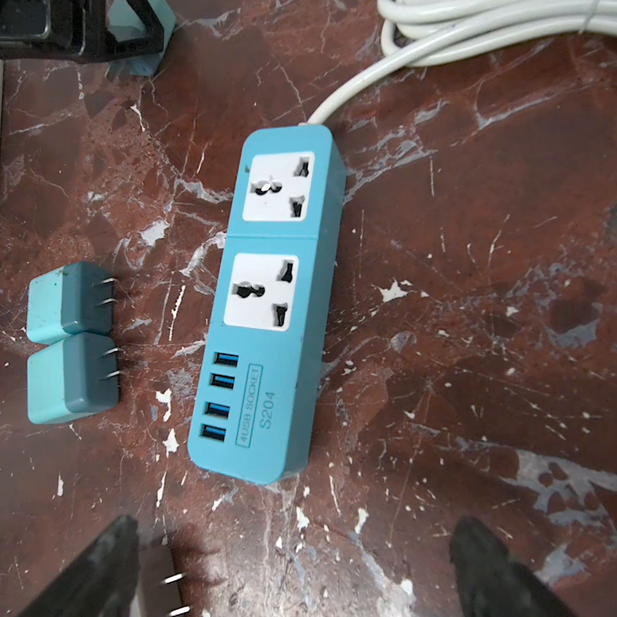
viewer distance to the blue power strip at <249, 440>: 16.9 cm
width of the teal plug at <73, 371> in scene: 5.3 cm
